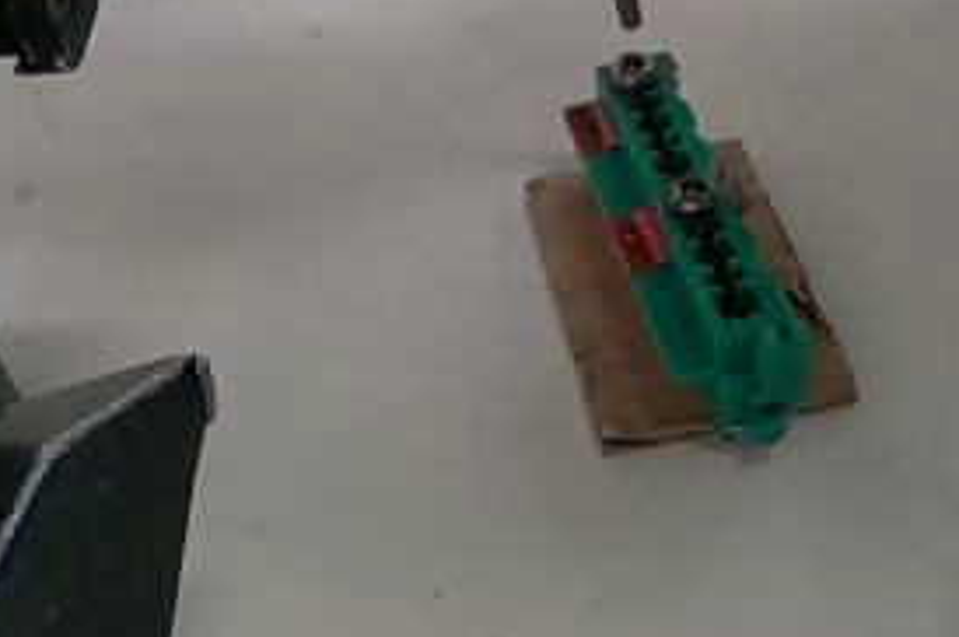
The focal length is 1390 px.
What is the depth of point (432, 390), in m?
0.15
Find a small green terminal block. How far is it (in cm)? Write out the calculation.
Position in the image: (726, 320)
Opposite edges: (635, 280), (745, 225)
Apparent span = sqrt((745 - 635)**2 + (280 - 225)**2) = 123 px
Real span ~ 1.3 cm
Distance from the camera = focal length * real span / apparent span = 1390 * 1.3 / 123 = 14.7 cm
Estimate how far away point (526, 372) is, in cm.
15.1
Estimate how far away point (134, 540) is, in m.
0.08
